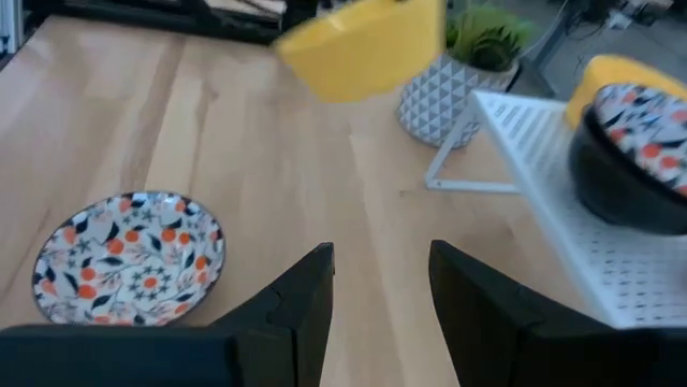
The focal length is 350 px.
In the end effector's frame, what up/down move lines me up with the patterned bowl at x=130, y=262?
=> down: 9.7 cm
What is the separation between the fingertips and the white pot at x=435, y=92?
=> 39.1 cm
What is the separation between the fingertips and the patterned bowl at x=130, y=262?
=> 26.2 cm
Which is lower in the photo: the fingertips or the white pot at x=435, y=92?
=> the fingertips
